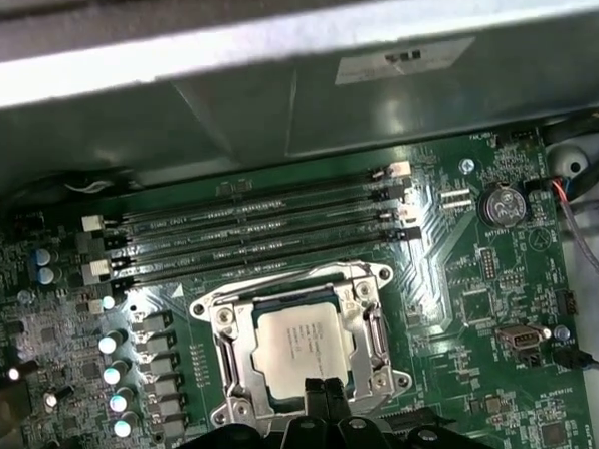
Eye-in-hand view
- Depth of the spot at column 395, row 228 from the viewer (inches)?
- About 7.8 in.
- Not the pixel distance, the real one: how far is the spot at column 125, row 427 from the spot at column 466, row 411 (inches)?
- About 6.7 in.
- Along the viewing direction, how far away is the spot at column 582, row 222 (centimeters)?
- About 22.6 cm.
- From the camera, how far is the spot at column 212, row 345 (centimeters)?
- About 19.6 cm.
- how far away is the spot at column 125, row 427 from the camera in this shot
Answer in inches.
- About 7.3 in.
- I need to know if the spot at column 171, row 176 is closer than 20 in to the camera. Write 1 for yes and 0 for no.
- 1
